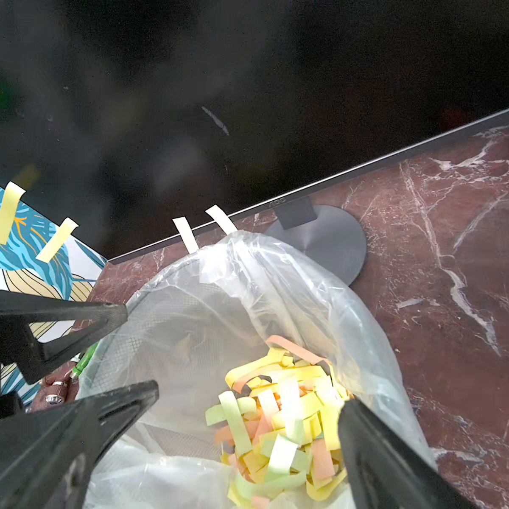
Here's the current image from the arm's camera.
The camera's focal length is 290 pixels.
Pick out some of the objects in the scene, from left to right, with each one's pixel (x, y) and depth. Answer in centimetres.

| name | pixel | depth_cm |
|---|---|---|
| colored paper strip | [63, 232] | 42.5 |
| trash bin with plastic bag | [211, 312] | 30.6 |
| colored paper strip | [214, 415] | 35.7 |
| colored paper strip | [218, 215] | 40.5 |
| colored paper strip | [243, 444] | 35.6 |
| colored paper strip | [274, 355] | 36.9 |
| colored paper strip | [282, 453] | 27.3 |
| colored paper strip | [297, 350] | 34.1 |
| colored paper strip | [321, 494] | 26.2 |
| colored paper strip | [322, 466] | 28.3 |

